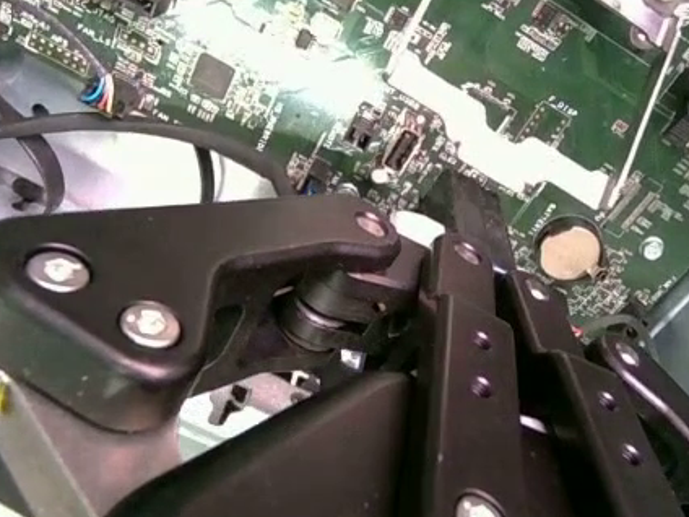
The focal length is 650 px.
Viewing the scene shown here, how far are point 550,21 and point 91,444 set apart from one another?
157mm

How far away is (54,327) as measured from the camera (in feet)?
0.233

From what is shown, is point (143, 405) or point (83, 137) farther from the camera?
point (83, 137)

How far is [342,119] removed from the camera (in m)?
0.198

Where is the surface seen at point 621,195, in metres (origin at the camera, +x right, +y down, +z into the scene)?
(0.088, -0.020, 0.196)

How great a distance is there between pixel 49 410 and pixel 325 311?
0.169 ft

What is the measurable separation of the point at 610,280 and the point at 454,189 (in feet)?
0.285

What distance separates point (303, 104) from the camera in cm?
19.7

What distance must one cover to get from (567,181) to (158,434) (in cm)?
10.8

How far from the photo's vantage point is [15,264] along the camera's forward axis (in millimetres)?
75

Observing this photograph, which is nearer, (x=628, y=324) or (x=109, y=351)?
(x=109, y=351)

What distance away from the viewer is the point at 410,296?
117mm

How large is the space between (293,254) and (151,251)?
0.075 ft

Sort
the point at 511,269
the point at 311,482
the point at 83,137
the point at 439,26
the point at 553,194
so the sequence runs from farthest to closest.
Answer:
the point at 83,137
the point at 553,194
the point at 439,26
the point at 511,269
the point at 311,482

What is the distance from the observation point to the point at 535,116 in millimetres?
188

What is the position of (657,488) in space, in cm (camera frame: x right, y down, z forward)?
(4.1, 3.0, 8.0)

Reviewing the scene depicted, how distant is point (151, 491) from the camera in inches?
2.51

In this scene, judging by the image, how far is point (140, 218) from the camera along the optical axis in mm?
93

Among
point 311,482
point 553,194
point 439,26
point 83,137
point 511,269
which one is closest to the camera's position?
point 311,482

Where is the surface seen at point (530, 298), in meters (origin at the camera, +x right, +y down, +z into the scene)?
(0.037, 0.008, 0.126)

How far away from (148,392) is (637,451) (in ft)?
0.212

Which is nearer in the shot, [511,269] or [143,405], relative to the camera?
[143,405]

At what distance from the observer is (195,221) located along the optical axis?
0.098 m
